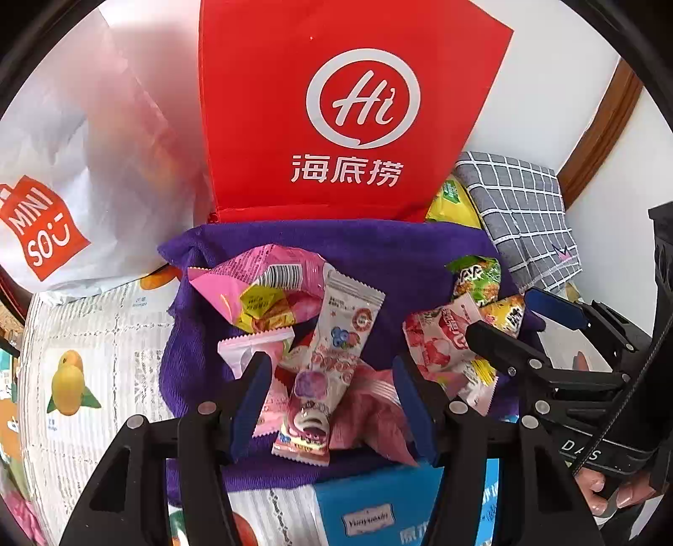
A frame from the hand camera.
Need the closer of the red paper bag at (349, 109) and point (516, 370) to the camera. Looks like point (516, 370).
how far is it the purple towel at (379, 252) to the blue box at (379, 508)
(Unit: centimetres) Roughly 22.7 centimeters in a straight line.
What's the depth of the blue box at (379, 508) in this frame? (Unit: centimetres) Depth: 9.8 centimeters.
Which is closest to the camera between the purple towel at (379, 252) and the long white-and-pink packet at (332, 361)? The long white-and-pink packet is closer.
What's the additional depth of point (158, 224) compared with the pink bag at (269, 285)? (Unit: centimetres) Looks like 4.0 centimeters.
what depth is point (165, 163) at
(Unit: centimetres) Looks like 15.9 centimeters.
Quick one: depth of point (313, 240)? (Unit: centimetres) It's about 24.1 centimeters away.
